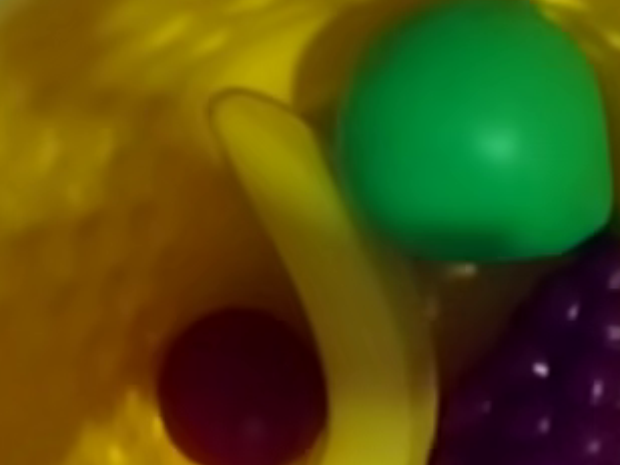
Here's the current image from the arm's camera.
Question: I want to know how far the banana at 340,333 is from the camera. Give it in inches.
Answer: About 8.2 in.

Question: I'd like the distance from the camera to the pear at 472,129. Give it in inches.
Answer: It's 6.7 in away.

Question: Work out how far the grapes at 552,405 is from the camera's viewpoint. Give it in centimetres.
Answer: Estimated at 19.7 cm.

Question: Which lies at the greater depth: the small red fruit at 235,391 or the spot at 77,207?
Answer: The small red fruit at 235,391.

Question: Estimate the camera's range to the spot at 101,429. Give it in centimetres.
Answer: That's 19.5 cm.

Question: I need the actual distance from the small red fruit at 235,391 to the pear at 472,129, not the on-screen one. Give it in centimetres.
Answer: Best guess: 9.7 cm.

